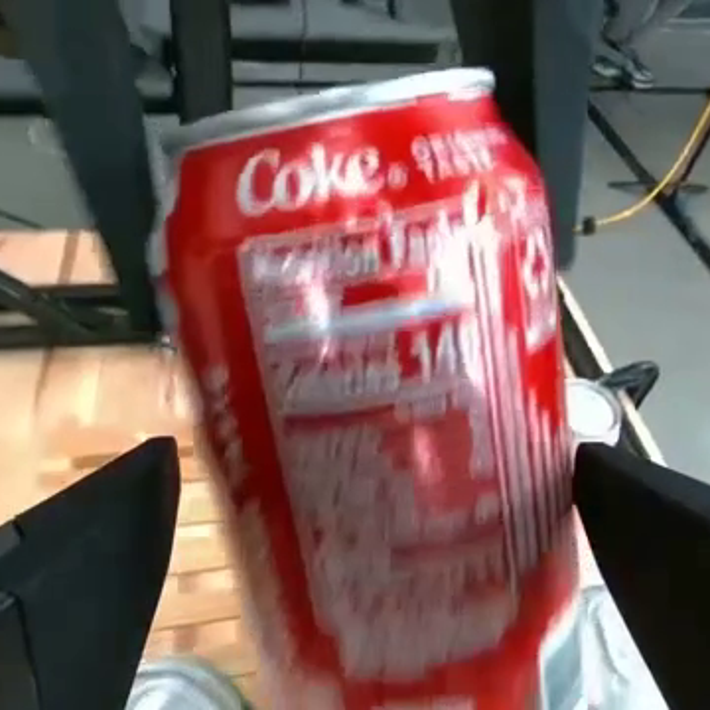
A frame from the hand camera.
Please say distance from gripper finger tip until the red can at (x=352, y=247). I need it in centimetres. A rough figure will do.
4 centimetres
